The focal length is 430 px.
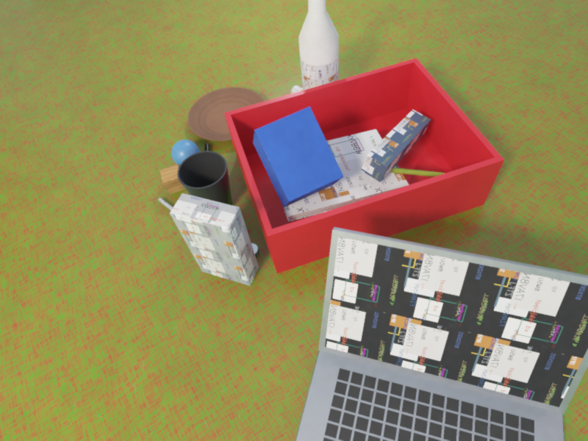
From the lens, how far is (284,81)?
1041 mm

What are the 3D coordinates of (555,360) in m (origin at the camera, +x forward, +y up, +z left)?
(0.537, -0.177, -0.330)

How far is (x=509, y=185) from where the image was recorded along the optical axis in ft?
2.631

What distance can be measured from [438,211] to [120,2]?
1.198 metres

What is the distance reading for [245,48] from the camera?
1134 millimetres

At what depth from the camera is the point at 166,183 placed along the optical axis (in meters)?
0.837

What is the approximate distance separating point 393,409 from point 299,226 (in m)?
0.290

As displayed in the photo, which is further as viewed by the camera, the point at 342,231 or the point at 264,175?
the point at 264,175

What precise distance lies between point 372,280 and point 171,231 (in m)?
0.421

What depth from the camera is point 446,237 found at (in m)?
0.751

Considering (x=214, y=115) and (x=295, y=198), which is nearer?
(x=295, y=198)

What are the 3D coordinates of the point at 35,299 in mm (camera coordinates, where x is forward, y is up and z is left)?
(752, -140, 457)

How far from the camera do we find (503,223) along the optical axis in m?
0.757

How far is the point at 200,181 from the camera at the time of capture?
31.99 inches

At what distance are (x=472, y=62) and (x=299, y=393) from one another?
2.801 feet

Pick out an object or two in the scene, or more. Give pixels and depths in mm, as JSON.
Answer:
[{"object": "box", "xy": [395, 145], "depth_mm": 744}, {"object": "block", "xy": [171, 179], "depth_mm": 836}, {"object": "plate", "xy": [214, 108], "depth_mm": 1000}]

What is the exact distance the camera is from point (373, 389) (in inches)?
23.83

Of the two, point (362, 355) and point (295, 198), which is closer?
point (362, 355)
